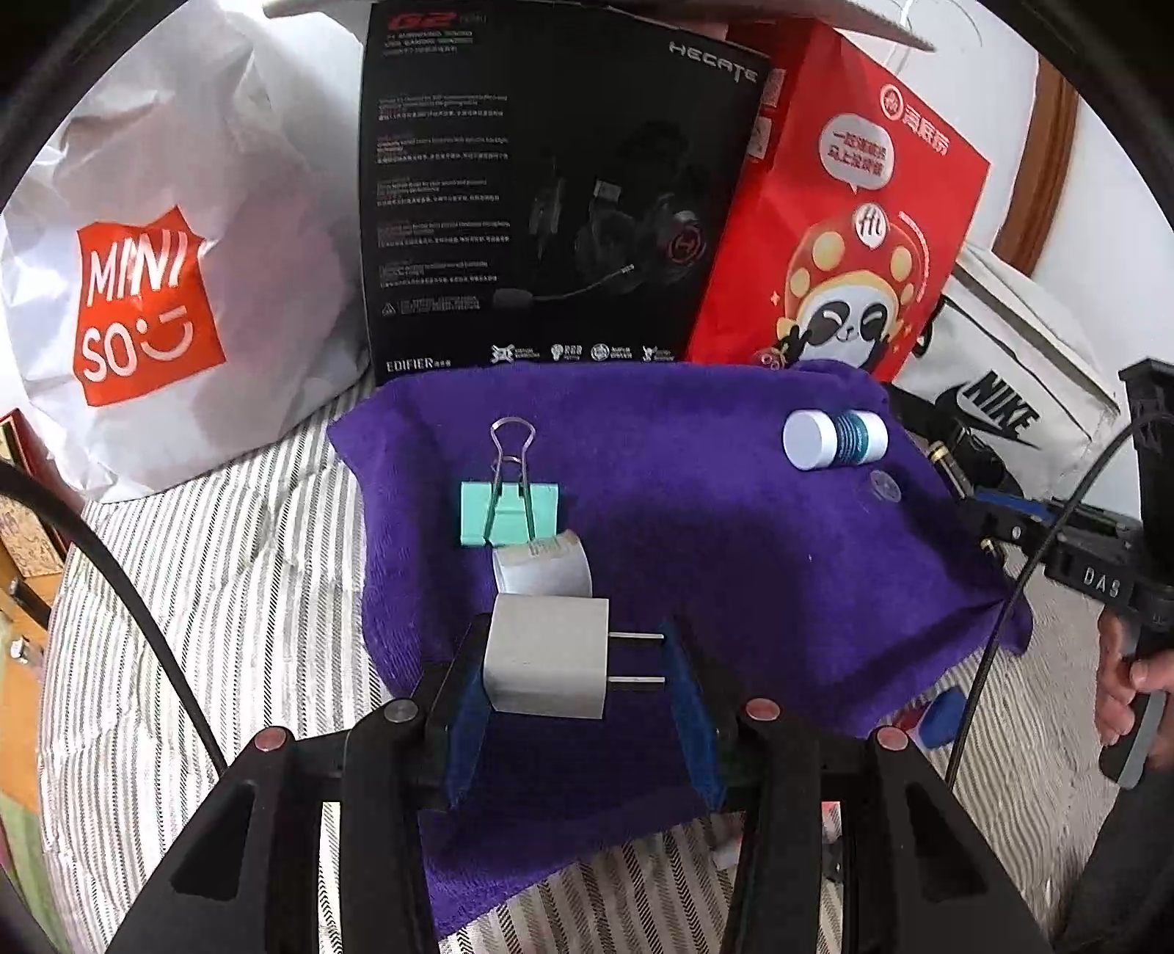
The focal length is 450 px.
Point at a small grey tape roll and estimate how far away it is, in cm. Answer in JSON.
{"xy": [544, 569], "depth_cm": 15.7}
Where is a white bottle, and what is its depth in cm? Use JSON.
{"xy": [833, 439], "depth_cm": 23.5}
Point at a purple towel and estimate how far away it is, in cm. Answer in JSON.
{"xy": [698, 529], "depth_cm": 21.4}
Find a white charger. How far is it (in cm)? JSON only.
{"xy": [547, 655], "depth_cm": 9.9}
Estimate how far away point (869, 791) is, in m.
0.05
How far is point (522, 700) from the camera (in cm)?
9.8
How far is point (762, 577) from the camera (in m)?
0.20
